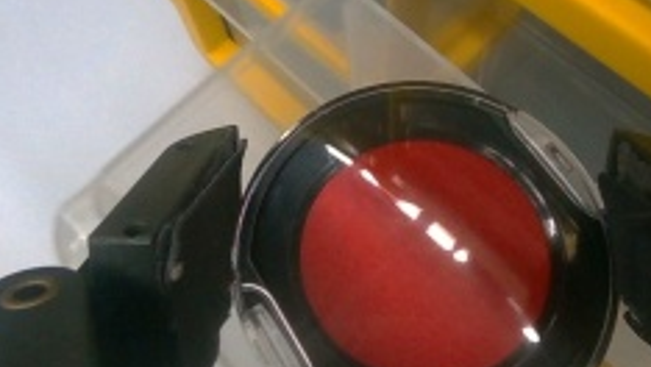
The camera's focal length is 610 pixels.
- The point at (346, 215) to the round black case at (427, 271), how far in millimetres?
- 14 millimetres
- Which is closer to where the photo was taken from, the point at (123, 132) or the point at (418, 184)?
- The point at (418, 184)
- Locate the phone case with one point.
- Phone case not visible
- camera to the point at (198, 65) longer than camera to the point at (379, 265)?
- Yes
